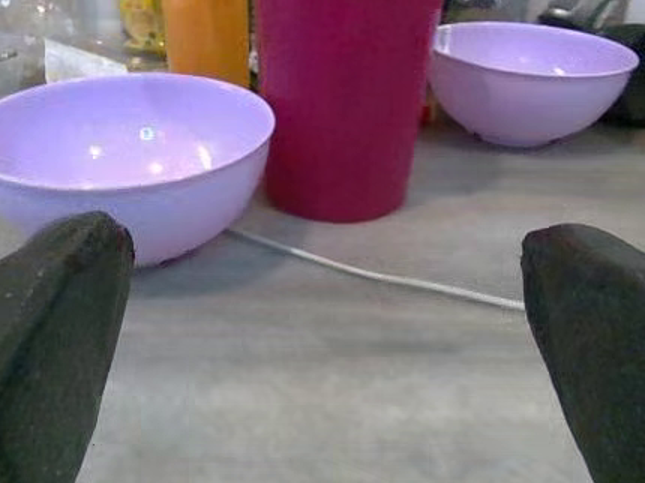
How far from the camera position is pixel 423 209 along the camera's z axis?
0.351 m

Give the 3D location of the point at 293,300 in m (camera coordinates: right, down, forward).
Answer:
(-0.013, 0.027, 0.274)

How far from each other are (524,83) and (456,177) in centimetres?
7.1

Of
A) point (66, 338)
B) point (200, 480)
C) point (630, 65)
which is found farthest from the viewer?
point (630, 65)

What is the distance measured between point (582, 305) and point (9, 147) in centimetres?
28.1

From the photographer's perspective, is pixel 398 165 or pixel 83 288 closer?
pixel 83 288

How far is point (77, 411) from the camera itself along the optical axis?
0.252 ft

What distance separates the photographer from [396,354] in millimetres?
247

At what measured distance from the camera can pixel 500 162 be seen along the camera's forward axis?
16.10 inches

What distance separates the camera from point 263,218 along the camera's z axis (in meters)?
0.333

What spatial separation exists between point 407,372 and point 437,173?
18.4cm

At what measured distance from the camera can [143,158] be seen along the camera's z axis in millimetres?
326

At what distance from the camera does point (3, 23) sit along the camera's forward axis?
0.568 m

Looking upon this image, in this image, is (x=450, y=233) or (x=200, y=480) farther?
(x=450, y=233)

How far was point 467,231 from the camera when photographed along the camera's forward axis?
33.2 centimetres

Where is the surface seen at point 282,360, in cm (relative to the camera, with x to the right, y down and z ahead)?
(-1.6, 4.7, 24.0)

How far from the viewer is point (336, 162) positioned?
31.4 centimetres

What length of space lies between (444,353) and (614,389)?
0.574ft

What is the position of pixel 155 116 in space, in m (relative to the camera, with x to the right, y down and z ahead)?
(-0.095, -0.071, 0.337)

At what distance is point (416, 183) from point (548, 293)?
0.945 feet

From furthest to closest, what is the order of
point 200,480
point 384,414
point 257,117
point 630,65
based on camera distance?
point 630,65 > point 257,117 > point 384,414 > point 200,480

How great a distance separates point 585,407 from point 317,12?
0.750ft

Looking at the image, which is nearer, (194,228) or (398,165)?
(194,228)
